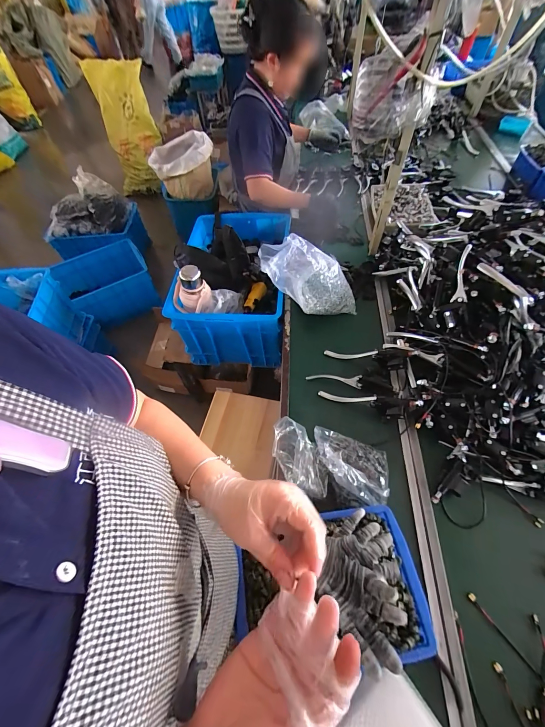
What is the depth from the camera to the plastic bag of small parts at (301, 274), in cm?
85.8
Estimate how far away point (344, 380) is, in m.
0.77
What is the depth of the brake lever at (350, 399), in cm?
73.9
